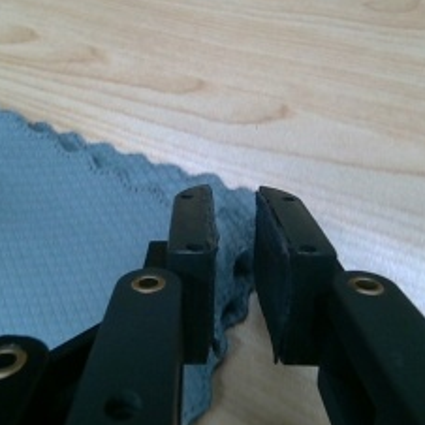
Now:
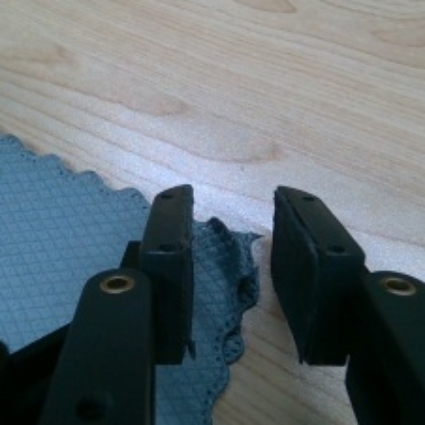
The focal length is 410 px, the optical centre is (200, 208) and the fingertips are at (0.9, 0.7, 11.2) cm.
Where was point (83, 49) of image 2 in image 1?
[112, 47]
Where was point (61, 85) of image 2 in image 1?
[96, 78]
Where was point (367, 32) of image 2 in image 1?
[359, 5]
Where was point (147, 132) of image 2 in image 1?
[172, 107]
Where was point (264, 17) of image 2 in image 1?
[266, 3]
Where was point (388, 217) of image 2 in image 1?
[389, 154]
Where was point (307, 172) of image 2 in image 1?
[313, 125]
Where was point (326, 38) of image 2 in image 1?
[322, 14]
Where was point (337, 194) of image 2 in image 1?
[342, 140]
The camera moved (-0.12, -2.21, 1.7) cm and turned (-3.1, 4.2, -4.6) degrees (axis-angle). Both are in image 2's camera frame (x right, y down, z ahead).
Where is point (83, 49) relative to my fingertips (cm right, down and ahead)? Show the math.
In image 1: (112, 47)
Lens distortion: small
Corrected for the turn = (112, 47) rotated by (3.1, -4.2, 4.6) degrees = (92, 10)
Shift in y = 10 - 49 = -39 px
Pixels from centre = 10 - 208 = -198 px
Depth = (focal length × move down - pixels from centre × move ahead) / shift = (410 × (-2.21) - (-198) × 1.7) / (-39) = (-906.1 - (-336.6)) / (-39) = -569.5 / (-39) = 14.6 cm
Right of the camera = (x - centre x) × depth / focal length = (83 - 200) × 14.6 / 410 = -4.2 cm
Down from the camera = (y - centre y) × depth / focal length = (49 - 208) × 14.6 / 410 = -5.7 cm
Offset = (right, down, depth) - fingertips = (-4.2, -5.7, 14.6) - (0.9, 0.7, 11.2) = (-5.1, -6.4, 3.4) cm
If I closed now, would that point be between the fingertips? no
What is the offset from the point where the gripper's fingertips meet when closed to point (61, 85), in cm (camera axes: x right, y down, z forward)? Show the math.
In image 1: (96, 78)
Lens distortion: small
Corrected for the turn = (96, 78) rotated by (3.1, -4.2, 4.6) degrees = (73, 41)
Shift in y = 41 - 85 = -44 px
Pixels from centre = 41 - 208 = -167 px
Depth = (focal length × move down - pixels from centre × move ahead) / shift = (410 × (-2.21) - (-167) × 1.7) / (-44) = (-906.1 - (-283.9)) / (-44) = -622.2 / (-44) = 14.1 cm
Right of the camera = (x - centre x) × depth / focal length = (61 - 200) × 14.1 / 410 = -4.8 cm
Down from the camera = (y - centre y) × depth / focal length = (85 - 208) × 14.1 / 410 = -4.2 cm
Offset = (right, down, depth) - fingertips = (-4.8, -4.2, 14.1) - (0.9, 0.7, 11.2) = (-5.7, -4.9, 2.9) cm
If I closed now, would that point be between the fingertips? no
